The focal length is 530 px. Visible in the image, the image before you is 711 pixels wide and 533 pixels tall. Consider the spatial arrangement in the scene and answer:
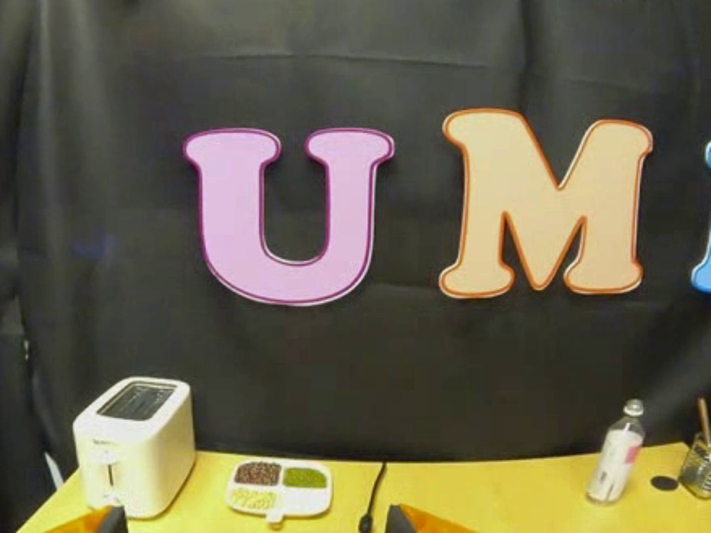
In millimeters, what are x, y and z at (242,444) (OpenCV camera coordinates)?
(-192, 360, 852)

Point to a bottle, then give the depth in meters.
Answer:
(614,454), 0.680 meters

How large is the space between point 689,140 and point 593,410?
1.898 ft

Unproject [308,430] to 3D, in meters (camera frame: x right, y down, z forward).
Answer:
(-0.074, 0.319, 0.849)

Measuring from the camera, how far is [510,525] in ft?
2.137

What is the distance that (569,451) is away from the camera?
86.1 cm

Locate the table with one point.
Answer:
[501,501]

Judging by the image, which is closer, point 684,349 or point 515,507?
point 515,507

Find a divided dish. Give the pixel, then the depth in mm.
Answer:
(279,486), 723 mm

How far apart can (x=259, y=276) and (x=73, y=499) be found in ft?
1.637

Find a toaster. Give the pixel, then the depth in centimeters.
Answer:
(135, 446), 58.4 centimeters

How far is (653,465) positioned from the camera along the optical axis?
797mm

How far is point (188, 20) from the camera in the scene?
0.765 meters

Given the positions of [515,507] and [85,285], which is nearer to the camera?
[515,507]

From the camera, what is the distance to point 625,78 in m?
0.768

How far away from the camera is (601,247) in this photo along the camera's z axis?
31.53 inches

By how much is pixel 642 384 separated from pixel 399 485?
19.47 inches

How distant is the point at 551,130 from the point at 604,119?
11.1 cm

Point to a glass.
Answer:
[710, 465]

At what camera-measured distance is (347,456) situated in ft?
2.811

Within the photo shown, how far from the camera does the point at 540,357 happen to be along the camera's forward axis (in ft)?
2.733
